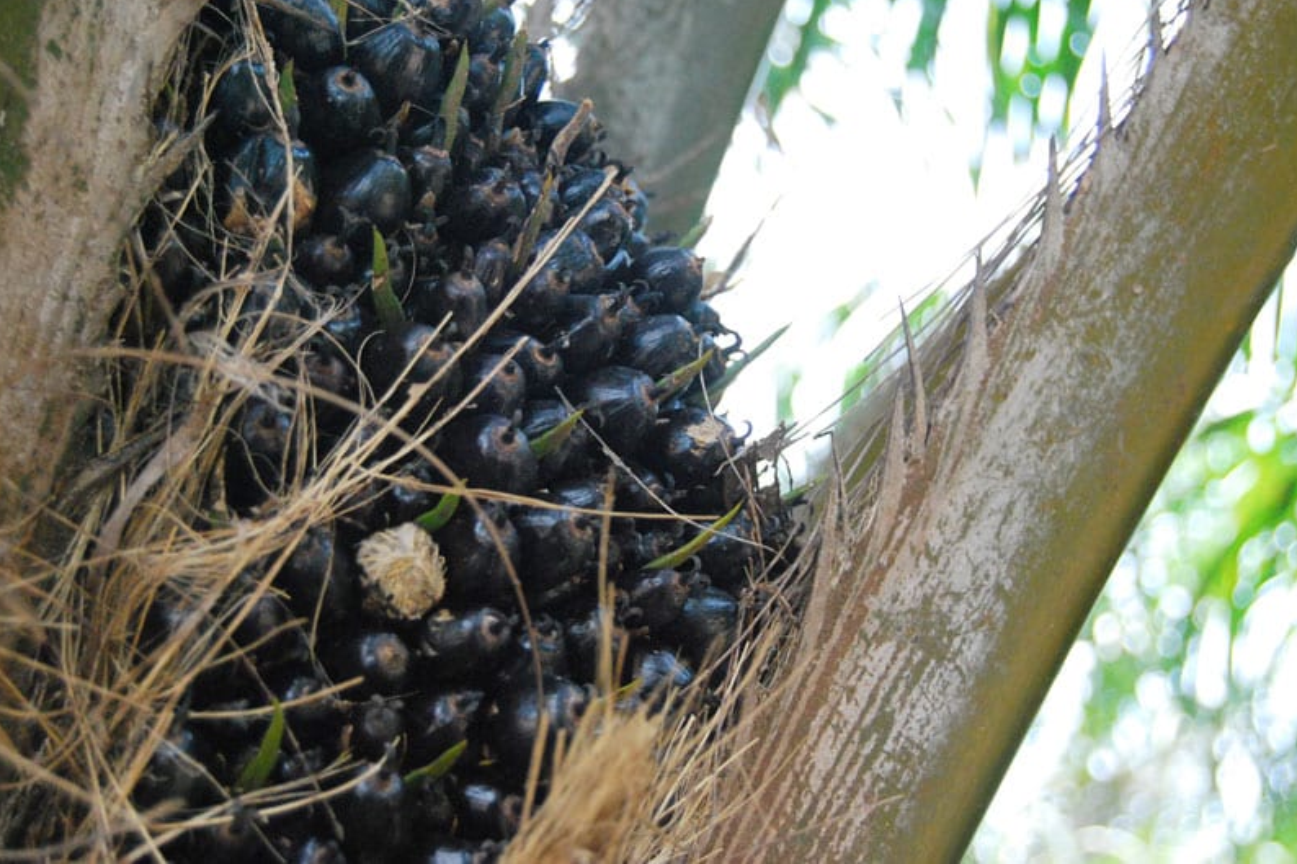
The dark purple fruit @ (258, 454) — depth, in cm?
Its depth is about 76.8 centimetres.
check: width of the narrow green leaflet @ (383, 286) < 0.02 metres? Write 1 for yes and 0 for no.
1
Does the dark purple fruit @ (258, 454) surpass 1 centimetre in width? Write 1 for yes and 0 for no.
1
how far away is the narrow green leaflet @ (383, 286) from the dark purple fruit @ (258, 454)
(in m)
It's about 0.080 metres.
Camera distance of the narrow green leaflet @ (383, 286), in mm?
Approximately 795 millimetres.
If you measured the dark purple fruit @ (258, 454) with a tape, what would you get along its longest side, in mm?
close to 40 millimetres
